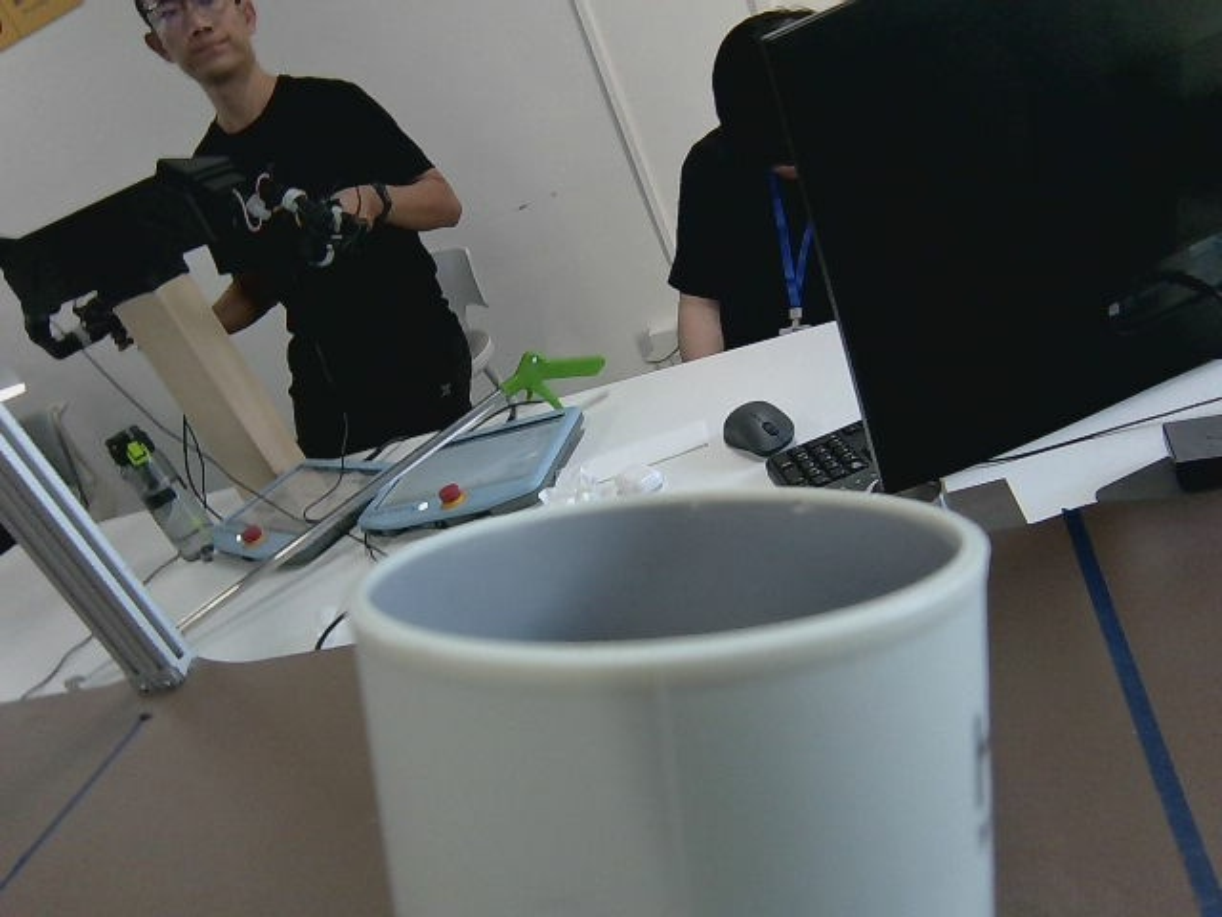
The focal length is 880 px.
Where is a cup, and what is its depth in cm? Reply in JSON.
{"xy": [663, 705], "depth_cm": 10.1}
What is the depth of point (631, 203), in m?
2.498
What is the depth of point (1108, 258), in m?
0.567
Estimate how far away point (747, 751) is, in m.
0.102
